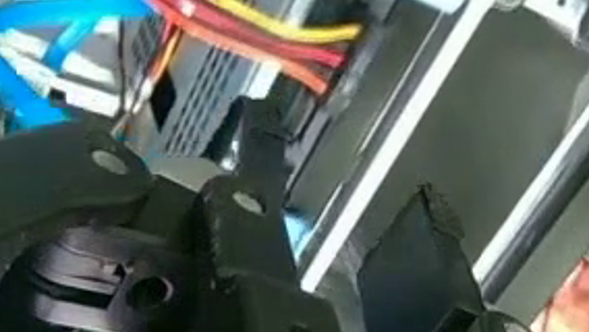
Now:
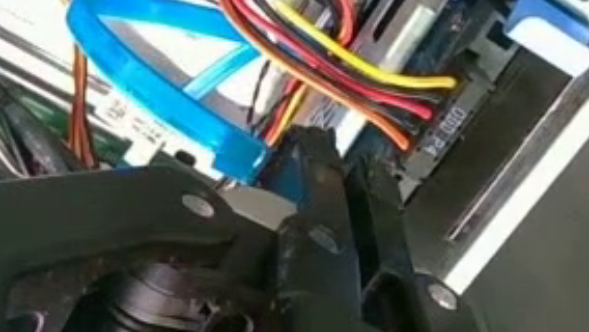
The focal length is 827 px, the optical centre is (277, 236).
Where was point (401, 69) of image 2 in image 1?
[304, 21]
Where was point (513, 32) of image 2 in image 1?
out of view
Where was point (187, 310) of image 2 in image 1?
moved
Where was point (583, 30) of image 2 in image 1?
out of view
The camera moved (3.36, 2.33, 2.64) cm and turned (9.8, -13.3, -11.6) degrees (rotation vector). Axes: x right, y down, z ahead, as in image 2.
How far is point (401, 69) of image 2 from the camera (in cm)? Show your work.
In image 1: (304, 21)
Lens distortion: small
Corrected for the turn = (304, 21) rotated by (-9.8, 13.3, 11.6) degrees = (526, 191)
Shift in x = 526 − 401 = 125 px
Pixels from centre = 526 − 277 = 249 px
Depth = (focal length × move right − pixels from centre × move ahead) ÷ shift = (827 × 3.36 − 249 × 2.64) ÷ 125 = (2778.72 − 657.36) ÷ 125 = 2121.36 ÷ 125 = 17.0 cm
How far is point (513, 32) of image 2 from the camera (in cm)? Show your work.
In image 1: out of view, so can't triangulate
Depth by eye ≈ 15.1 cm
